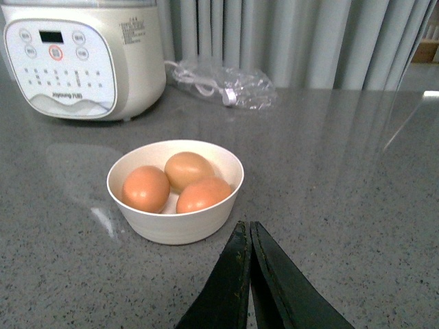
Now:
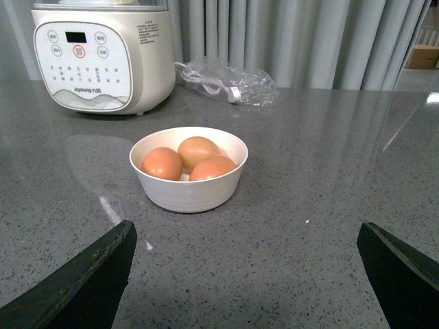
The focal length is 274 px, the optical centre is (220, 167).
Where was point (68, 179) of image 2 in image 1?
[42, 200]
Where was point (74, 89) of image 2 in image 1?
[52, 94]
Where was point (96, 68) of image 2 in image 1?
[76, 72]
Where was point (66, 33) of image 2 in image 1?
[40, 32]
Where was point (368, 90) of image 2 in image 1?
[370, 90]
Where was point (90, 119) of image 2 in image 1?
[73, 126]
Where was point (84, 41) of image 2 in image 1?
[61, 41]
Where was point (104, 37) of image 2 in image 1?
[83, 37]
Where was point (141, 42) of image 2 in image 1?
[126, 42]
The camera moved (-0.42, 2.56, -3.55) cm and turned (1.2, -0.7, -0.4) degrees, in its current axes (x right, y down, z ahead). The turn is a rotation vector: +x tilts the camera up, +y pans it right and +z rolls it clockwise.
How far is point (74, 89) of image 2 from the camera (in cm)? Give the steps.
Match in image 1: (52, 94)
Lens distortion: small
With the camera's turn undone = (52, 94) rotated by (-1.2, 0.7, 0.4) degrees = (58, 99)
Disparity in x = 58 - 74 = -16 px
Pixels from centre = 58 - 220 = -162 px
Depth = (focal length * move right - pixels from centre * move ahead) / disparity = (274 * (-0.42) - (-162) * (-3.55)) / (-16) = (-115.08 - 575.1) / (-16) = -690.18 / (-16) = 43.1 cm
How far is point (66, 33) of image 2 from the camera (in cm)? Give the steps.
Match in image 1: (40, 32)
Lens distortion: small
With the camera's turn undone = (40, 32) rotated by (-1.2, 0.7, 0.4) degrees = (47, 39)
Disparity in x = 47 - 66 = -19 px
Pixels from centre = 47 - 220 = -173 px
Depth = (focal length * move right - pixels from centre * move ahead) / disparity = (274 * (-0.42) - (-173) * (-3.55)) / (-19) = (-115.08 - 614.15) / (-19) = -729.23 / (-19) = 38.4 cm
